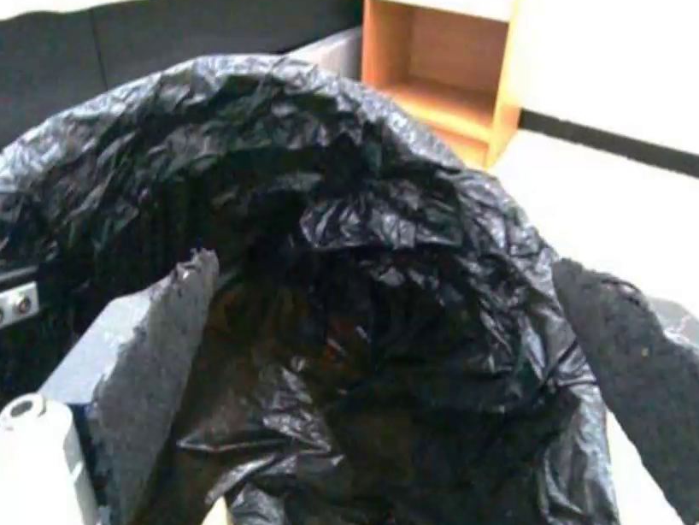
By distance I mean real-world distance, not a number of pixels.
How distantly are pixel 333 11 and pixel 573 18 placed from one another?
66.7 centimetres

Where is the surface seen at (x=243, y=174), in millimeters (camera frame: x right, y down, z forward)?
(-56, -35, 220)

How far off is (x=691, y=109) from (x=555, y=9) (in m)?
0.404

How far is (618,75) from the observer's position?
3.715 feet

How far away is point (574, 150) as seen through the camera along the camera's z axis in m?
1.197

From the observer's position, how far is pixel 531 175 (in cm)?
107.7

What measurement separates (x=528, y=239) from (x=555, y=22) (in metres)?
1.231

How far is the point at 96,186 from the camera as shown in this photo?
0.186 m

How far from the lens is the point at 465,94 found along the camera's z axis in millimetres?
1267

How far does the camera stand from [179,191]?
21.2 cm

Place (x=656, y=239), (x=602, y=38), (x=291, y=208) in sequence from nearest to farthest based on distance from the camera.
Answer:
(x=291, y=208)
(x=656, y=239)
(x=602, y=38)

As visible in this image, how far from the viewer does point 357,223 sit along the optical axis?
0.221 metres

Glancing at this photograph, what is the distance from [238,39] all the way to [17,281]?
31.14 inches

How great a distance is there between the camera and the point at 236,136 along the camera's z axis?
21.1cm

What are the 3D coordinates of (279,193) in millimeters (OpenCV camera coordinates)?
(-39, -28, 227)

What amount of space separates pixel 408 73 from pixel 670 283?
88.9 centimetres

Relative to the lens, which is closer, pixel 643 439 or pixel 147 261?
pixel 643 439

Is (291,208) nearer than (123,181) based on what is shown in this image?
No

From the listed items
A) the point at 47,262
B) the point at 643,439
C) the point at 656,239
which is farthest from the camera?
the point at 656,239

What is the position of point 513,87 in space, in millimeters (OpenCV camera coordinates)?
(429, -342, 1080)

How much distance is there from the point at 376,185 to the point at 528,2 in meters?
0.969

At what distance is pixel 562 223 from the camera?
914 mm

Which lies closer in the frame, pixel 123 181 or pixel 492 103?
pixel 123 181
